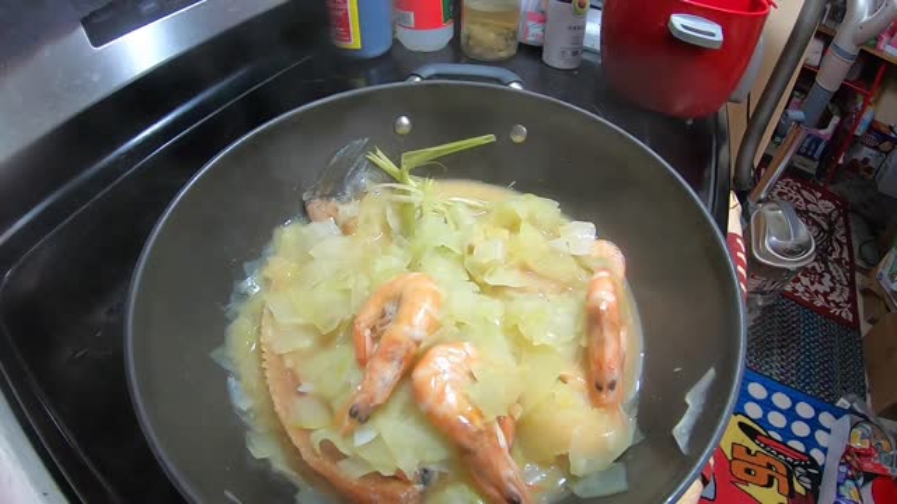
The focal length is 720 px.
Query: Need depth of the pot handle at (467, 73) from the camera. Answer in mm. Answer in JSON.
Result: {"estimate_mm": 505}
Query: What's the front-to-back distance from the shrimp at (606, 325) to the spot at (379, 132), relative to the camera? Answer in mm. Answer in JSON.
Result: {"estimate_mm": 88}
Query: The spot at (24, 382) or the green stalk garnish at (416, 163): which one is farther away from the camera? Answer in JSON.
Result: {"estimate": "green stalk garnish at (416, 163)"}
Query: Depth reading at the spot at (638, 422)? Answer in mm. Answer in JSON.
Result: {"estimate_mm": 416}
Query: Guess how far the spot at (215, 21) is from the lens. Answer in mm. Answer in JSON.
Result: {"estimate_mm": 458}
